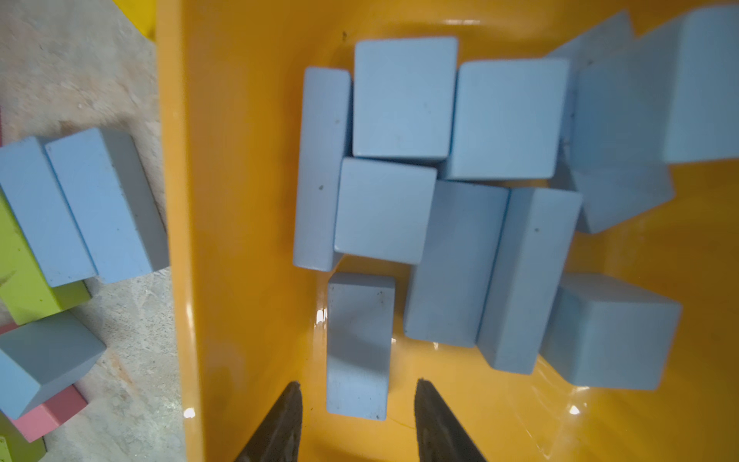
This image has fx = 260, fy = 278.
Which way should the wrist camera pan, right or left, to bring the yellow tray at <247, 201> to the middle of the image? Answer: left
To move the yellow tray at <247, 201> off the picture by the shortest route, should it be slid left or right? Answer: left
